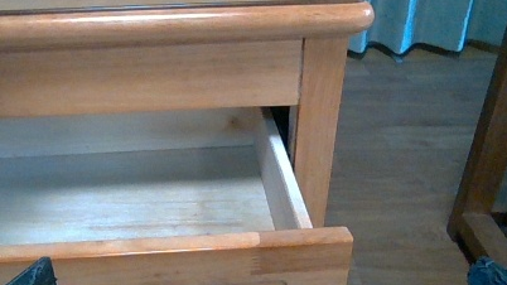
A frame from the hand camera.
Question: To line the hand up with the drawer at (202, 284), how far left or right, and how far up or down? Round it. Reply in plain English.
Answer: Translate 1 cm left and 15 cm down.

Question: Compute the distance along the gripper's forward axis from the finger tips to the drawer at (202, 284). Round it. Reply in plain English.
Answer: The drawer at (202, 284) is 15 cm ahead.

